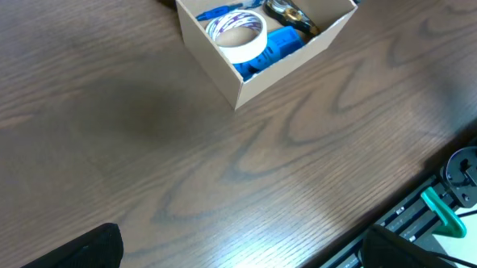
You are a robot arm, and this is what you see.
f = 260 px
What is the depth gap between the gripper fingertips and the tape roll located at [240, 18], along the approach direction only? Use mm.
376 mm
Are you pointing at the tape roll located at [240, 18] closely enough that the miss is under 33 mm? True or false?
false
